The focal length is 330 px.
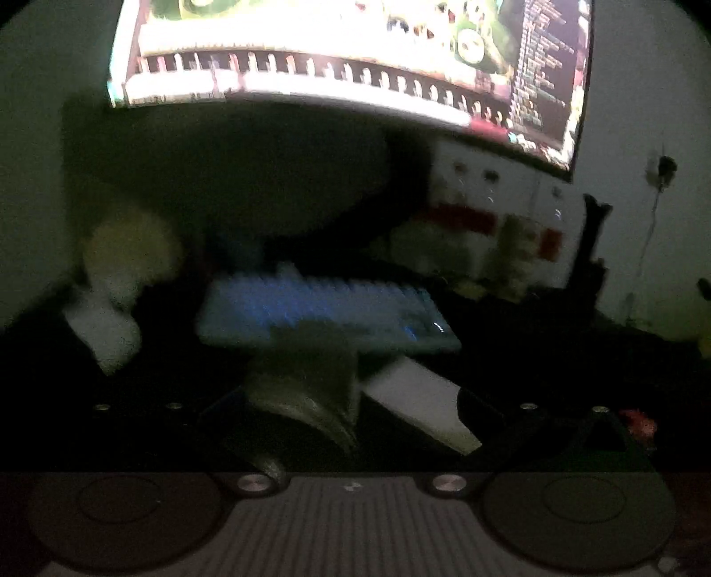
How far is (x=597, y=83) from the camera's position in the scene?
577 millimetres

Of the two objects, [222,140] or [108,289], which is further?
[222,140]

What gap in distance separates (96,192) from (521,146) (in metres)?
0.677

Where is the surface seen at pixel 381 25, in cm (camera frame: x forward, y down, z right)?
(25.5, -30.0, 3.0)

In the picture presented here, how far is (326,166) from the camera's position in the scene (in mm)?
539

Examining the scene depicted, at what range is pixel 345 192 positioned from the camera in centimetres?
57.1

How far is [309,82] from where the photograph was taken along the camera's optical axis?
10.70 inches

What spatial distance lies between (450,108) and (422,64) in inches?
2.45

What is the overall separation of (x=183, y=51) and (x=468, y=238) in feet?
2.044

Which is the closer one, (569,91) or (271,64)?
(271,64)

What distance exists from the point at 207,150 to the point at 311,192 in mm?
196

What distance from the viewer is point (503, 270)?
57.9 cm

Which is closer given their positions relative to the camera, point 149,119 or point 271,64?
point 271,64

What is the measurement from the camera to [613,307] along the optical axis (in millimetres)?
899

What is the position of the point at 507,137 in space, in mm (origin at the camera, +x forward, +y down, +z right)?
(360, -227, 200)

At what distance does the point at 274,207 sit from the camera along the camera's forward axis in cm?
54.8

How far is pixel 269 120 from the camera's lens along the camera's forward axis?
1.561ft
